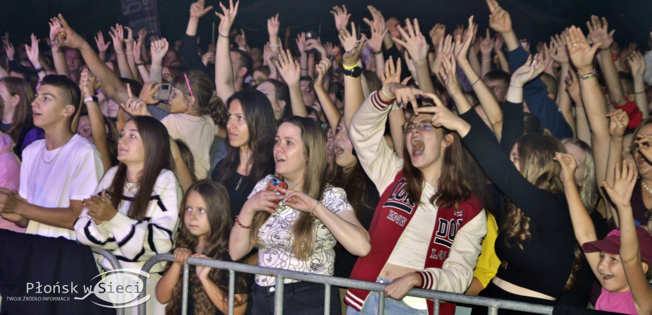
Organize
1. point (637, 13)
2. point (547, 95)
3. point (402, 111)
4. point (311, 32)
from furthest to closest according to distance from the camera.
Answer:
1. point (311, 32)
2. point (637, 13)
3. point (547, 95)
4. point (402, 111)

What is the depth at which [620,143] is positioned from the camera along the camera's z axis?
2.95 meters

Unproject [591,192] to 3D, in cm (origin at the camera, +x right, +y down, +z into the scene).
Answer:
(135, 18, 299)

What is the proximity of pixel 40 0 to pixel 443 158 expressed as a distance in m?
4.79

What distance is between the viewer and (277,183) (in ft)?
8.98

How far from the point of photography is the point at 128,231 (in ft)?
10.6

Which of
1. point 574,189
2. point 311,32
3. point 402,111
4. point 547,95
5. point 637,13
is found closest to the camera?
point 574,189

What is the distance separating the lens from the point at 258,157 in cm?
363

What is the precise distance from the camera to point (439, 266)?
2.70 metres

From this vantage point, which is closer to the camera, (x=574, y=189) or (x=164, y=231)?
(x=574, y=189)

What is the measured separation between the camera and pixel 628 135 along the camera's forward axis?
134 inches

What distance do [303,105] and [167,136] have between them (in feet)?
2.92

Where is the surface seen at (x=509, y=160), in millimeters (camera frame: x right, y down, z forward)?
(809, 13, 2592)

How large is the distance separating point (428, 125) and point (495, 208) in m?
0.58

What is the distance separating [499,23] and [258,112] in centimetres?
163

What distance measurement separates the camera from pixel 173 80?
4180 mm

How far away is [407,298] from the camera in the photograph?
2.59 meters

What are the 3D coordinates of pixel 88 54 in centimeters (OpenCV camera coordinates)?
(-185, -80, 457)

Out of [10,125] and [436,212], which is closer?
[436,212]

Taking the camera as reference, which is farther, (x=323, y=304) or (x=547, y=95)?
(x=547, y=95)

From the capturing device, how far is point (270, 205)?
105 inches

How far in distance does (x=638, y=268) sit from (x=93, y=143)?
3.44m

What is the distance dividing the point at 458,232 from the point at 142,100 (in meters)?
2.48
